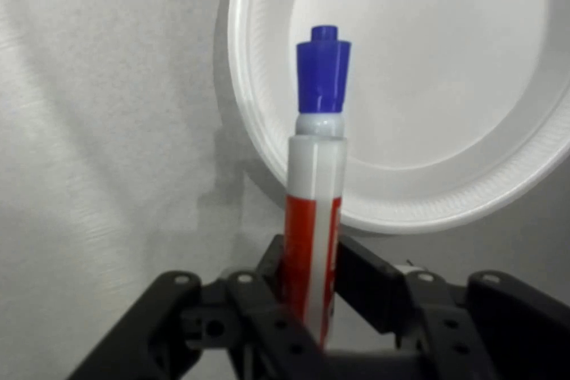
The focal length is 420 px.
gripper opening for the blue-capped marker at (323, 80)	0.7 inches
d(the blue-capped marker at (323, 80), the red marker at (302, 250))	2.2 inches
